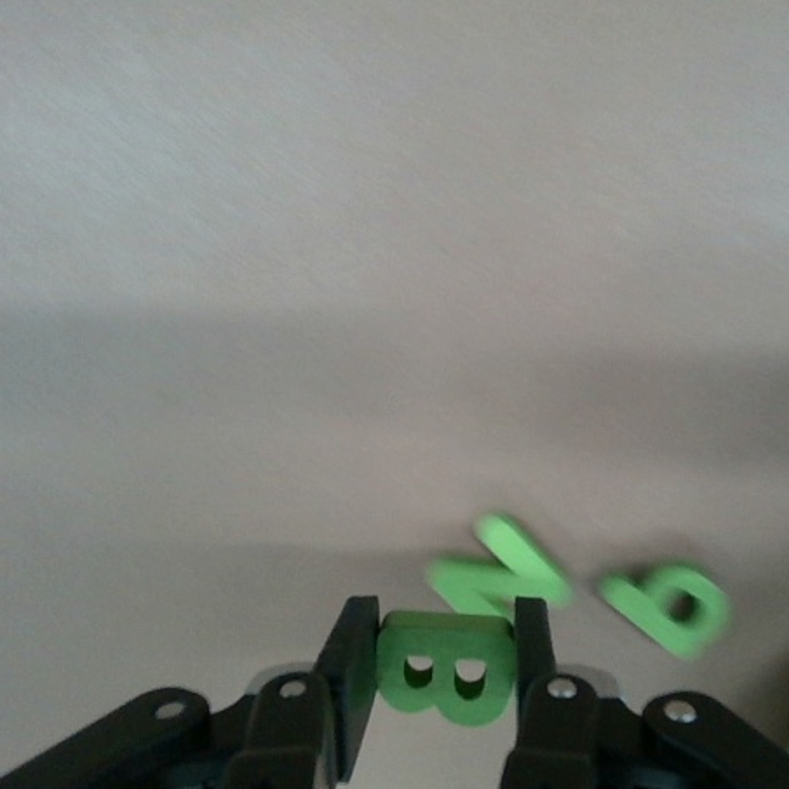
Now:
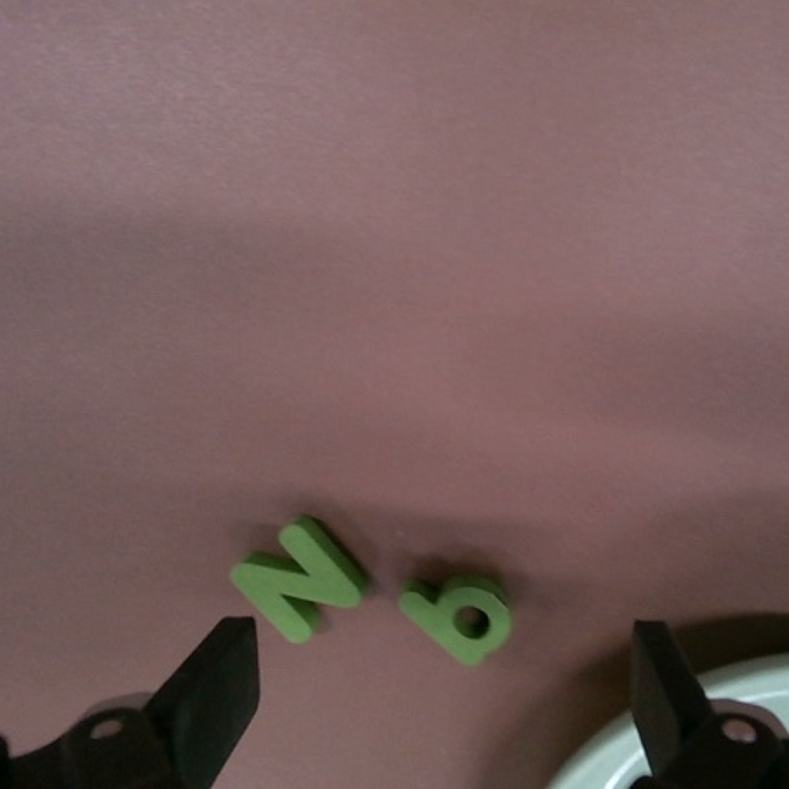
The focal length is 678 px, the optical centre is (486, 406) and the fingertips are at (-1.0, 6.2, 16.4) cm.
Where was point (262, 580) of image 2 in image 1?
[463, 580]
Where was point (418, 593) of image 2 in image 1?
[623, 579]
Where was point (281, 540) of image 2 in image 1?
[482, 539]
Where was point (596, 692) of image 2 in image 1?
out of view
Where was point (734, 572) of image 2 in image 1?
out of view
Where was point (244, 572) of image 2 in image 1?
[439, 571]
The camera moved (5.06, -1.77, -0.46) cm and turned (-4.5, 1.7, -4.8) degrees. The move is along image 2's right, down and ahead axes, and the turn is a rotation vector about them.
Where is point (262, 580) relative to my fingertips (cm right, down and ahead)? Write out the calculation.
In image 1: (463, 580)
Lens distortion: small
Without the rotation = (463, 580) rotated by (4.5, -1.7, 4.8) degrees = (431, 521)
Shift in x = 431 - 262 = 169 px
Pixels from centre = 431 - 486 = -55 px
Depth = (focal length * move right - pixels from centre * move ahead) / shift = (678 * 5.06 - (-55) * (-0.46)) / 169 = (3430.68 - 25.3) / 169 = 3405.38 / 169 = 20.2 cm
Right of the camera = (x - centre x) * depth / focal length = (262 - 486) * 20.2 / 678 = -6.7 cm
Down from the camera = (y - centre y) * depth / focal length = (580 - 406) * 20.2 / 678 = 5.2 cm
From the fingertips = (right, down, depth) - fingertips = (-6.7, 5.2, 20.2) - (-1.0, 6.2, 16.4) = (-5.7, -1.0, 3.8) cm
Between the fingers? no
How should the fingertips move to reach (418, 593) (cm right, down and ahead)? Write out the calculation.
In image 1: (623, 579)
Lens distortion: small
Without the rotation = (623, 579) rotated by (4.5, -1.7, 4.8) degrees = (588, 532)
Shift in x = 588 - 418 = 170 px
Pixels from centre = 588 - 486 = 102 px
Depth = (focal length * move right - pixels from centre * move ahead) / shift = (678 * 5.06 - 102 * (-0.46)) / 170 = (3430.68 - (-46.92)) / 170 = 3477.6 / 170 = 20.5 cm
Right of the camera = (x - centre x) * depth / focal length = (418 - 486) * 20.5 / 678 = -2.1 cm
Down from the camera = (y - centre y) * depth / focal length = (593 - 406) * 20.5 / 678 = 5.7 cm
From the fingertips = (right, down, depth) - fingertips = (-2.1, 5.7, 20.5) - (-1.0, 6.2, 16.4) = (-1.1, -0.5, 4.1) cm
Between the fingers? no
